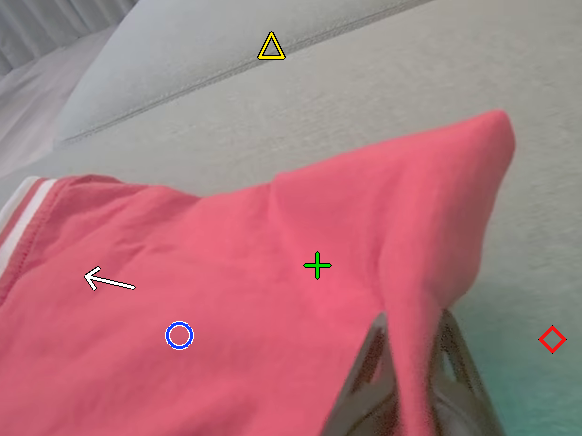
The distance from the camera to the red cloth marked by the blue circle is 5.3 inches.
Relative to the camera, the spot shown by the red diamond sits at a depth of 4.6 inches.
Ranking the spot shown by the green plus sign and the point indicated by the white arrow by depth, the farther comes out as the point indicated by the white arrow.
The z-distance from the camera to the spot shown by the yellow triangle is 22.7 inches.
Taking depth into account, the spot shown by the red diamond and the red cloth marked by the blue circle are 4.1 inches apart.
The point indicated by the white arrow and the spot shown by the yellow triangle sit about 17.8 inches from each other.
